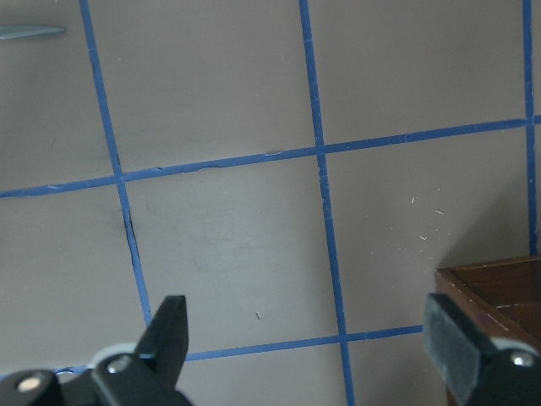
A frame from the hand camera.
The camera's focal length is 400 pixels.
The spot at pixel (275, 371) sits 506 mm from the camera.
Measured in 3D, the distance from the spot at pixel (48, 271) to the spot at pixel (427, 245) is 464 mm.
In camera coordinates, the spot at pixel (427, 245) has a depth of 474 mm.
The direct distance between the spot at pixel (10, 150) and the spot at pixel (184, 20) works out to 255 mm.
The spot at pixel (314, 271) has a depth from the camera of 481 mm.
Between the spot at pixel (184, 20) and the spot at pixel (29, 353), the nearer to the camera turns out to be the spot at pixel (184, 20).
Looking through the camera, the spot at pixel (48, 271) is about 487 mm away.
